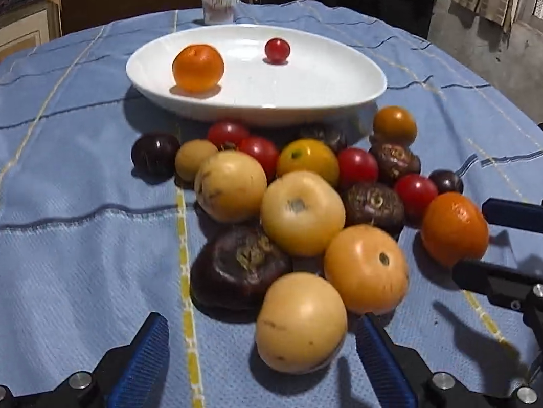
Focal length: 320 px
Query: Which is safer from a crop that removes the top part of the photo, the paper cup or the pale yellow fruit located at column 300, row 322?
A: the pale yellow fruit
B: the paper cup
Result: A
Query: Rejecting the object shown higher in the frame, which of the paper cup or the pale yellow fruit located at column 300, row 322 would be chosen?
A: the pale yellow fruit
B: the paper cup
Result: A
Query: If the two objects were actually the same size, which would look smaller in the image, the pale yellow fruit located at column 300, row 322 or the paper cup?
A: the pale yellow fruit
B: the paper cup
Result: B
